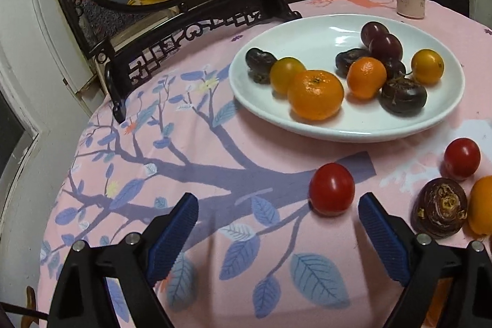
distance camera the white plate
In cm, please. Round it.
29 centimetres
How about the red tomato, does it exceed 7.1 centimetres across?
no
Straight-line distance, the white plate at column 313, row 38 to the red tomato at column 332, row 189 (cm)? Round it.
24 centimetres
